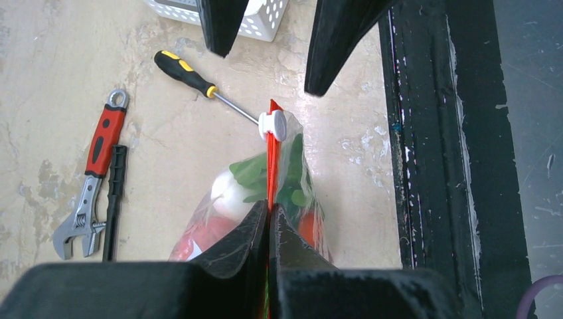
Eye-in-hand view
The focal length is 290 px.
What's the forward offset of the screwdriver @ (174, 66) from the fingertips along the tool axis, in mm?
276 mm
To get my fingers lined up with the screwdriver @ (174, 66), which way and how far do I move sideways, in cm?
left by 14.4 cm
